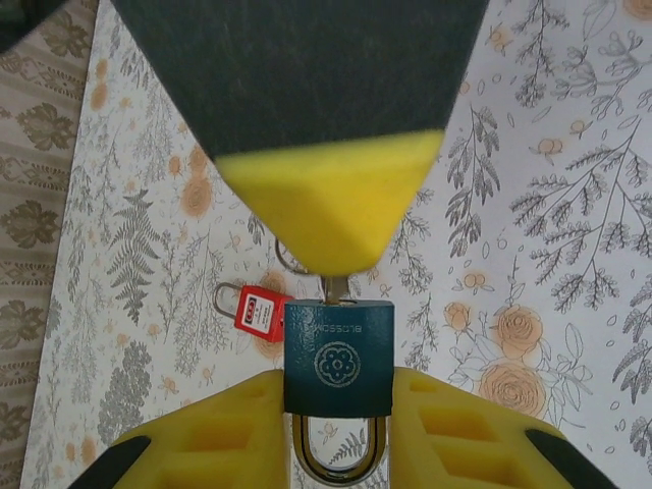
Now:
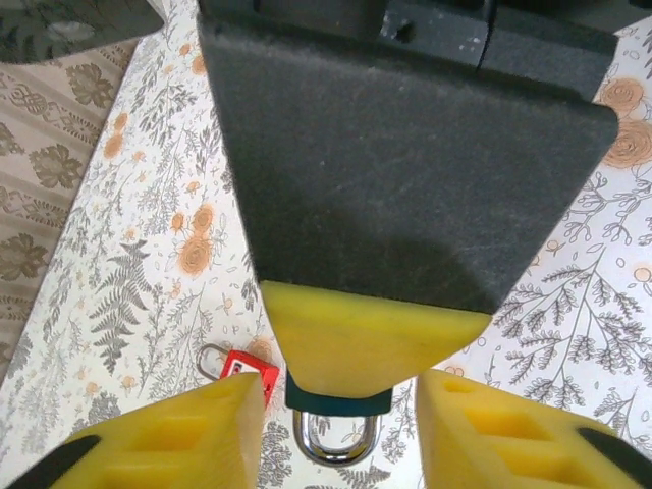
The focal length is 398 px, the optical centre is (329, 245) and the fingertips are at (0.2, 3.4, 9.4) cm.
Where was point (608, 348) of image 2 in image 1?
[645, 233]
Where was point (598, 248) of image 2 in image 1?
[632, 121]
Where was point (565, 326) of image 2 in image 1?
[595, 215]
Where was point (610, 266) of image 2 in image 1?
[647, 140]
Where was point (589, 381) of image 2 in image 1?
[624, 270]
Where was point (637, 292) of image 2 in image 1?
out of view
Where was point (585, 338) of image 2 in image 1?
[618, 225]
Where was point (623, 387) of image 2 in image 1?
out of view
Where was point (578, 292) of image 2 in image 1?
[608, 176]
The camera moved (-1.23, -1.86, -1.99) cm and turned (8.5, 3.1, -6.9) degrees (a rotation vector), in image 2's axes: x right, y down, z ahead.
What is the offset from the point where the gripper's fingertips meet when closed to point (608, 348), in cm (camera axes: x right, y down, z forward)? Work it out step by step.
In image 1: (645, 233)
Lens distortion: small, but the point shifts too little to triangulate reliably
Depth by eye ≈ 25.1 cm
Right of the camera ≈ 17.9 cm
Down from the camera ≈ 6.6 cm
From the fingertips = (right, down, depth) - fingertips = (17.9, 6.6, 25.1) - (0.2, 3.4, 9.4) = (17.7, 3.2, 15.7) cm
Would closing now pinch that exact spot? no
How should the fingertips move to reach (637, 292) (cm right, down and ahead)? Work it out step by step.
In image 1: out of view, so can't triangulate
Depth by eye ≈ 25.3 cm
Right of the camera ≈ 19.8 cm
Down from the camera ≈ 3.1 cm
From the fingertips = (right, down, depth) - fingertips = (19.8, 3.1, 25.3) - (0.2, 3.4, 9.4) = (19.6, -0.3, 15.9) cm
Would closing now pinch that exact spot? no
